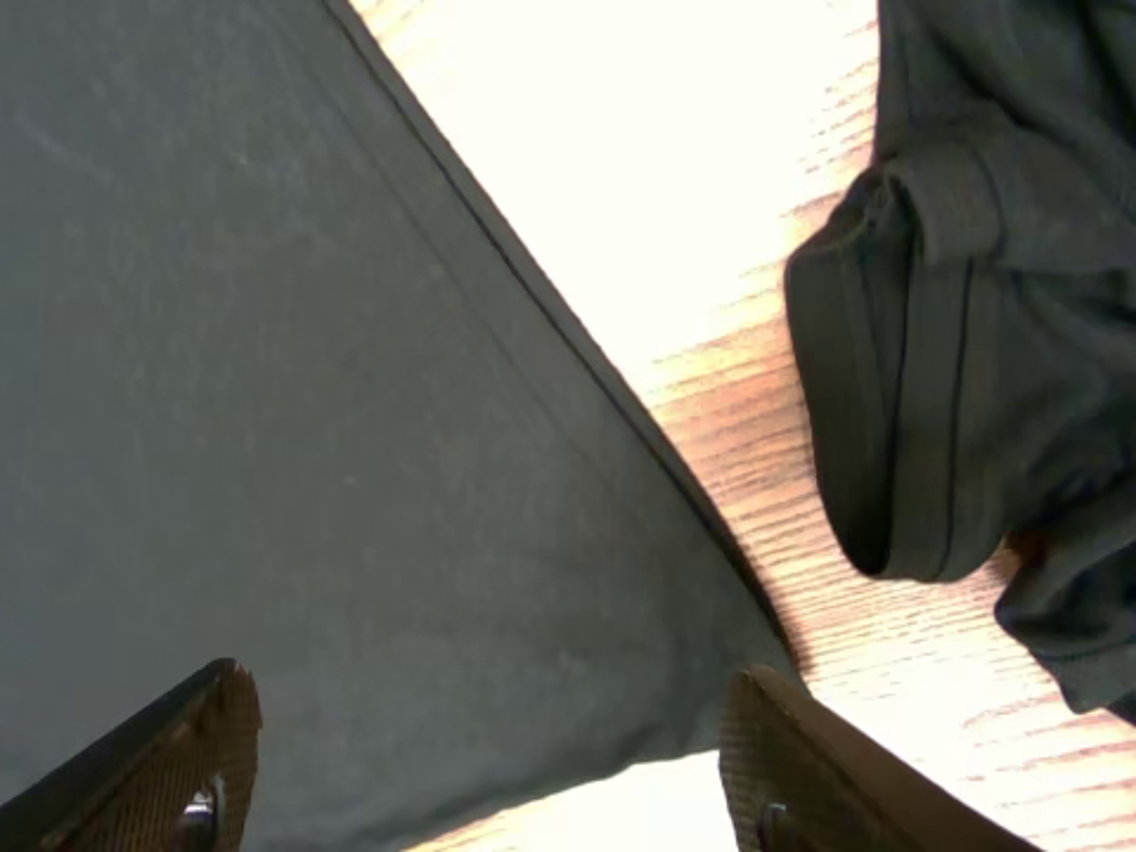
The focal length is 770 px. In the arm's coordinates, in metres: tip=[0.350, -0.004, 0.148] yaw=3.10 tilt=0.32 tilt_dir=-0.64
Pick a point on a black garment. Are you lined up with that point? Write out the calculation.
Black garment: at (957, 344)
Going straight down, the gripper lands at: (619, 415)
Gap right in the image ~ 0.091 m
Gap up in the image ~ 0.028 m
Image right, in the arm's axes = (cos(yaw), sin(yaw)) = (cos(3.10), sin(3.10)) = (-0.999, 0.042)
Image up, in the arm's axes = (-sin(yaw), cos(yaw)) = (-0.042, -0.999)
Move = gap right * image right + gap up * image up = 0.091 * (-0.999, 0.042) + 0.028 * (-0.042, -0.999) = (-0.092, -0.024) m
Target = tip + move = (0.350, -0.004) + (-0.092, -0.024) = (0.258, -0.028) m
Distance to move = sqrt((-0.092)**2 + (-0.024)**2) = 0.095 m
Lined up (within 0.02 m)? 0.095 >= 0.02, so no
